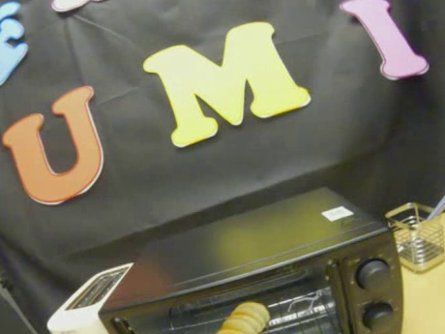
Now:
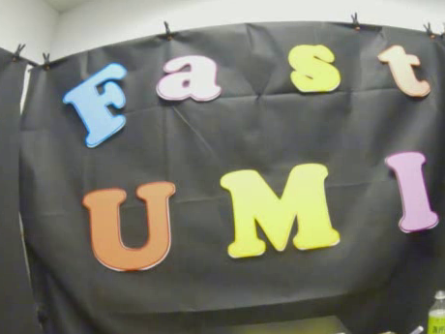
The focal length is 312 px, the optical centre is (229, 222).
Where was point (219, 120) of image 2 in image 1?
[127, 10]
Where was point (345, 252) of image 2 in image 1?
[322, 111]
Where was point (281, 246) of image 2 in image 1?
[236, 119]
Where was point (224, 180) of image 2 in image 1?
[148, 64]
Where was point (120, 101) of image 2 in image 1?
[18, 31]
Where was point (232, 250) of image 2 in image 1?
[177, 138]
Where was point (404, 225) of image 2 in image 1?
[388, 71]
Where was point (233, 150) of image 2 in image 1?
[151, 31]
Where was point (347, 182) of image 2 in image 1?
[301, 35]
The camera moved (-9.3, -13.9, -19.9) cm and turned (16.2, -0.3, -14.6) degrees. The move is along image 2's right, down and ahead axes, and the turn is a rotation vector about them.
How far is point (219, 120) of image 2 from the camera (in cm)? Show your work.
In image 1: (127, 10)
Lens distortion: too large to triangulate
Depth by eye ~ 101.1 cm
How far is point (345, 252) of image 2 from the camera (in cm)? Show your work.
In image 1: (322, 111)
Lens distortion: too large to triangulate
Depth by eye ~ 92.3 cm
